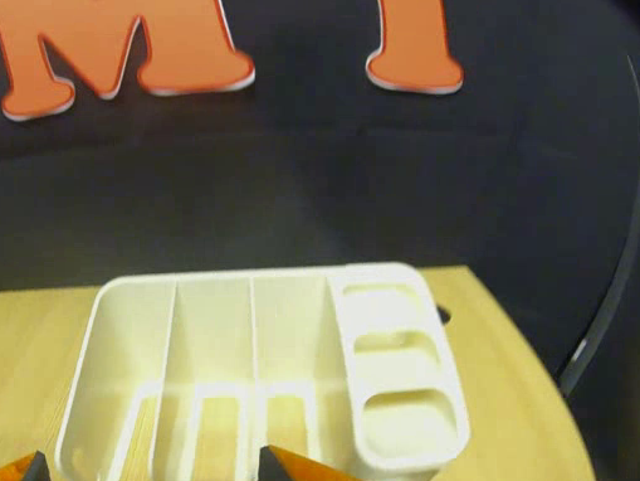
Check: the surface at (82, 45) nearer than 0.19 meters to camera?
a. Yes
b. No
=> b
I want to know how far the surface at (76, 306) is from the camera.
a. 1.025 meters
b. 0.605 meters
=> b
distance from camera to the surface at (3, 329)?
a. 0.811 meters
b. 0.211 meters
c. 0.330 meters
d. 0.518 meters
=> d
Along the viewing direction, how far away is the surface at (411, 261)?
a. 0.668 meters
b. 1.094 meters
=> a
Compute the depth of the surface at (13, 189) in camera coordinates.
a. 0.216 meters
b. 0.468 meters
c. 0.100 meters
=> b
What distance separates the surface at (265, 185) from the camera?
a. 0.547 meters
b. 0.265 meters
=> a
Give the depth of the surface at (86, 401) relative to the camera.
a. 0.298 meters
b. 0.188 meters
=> a
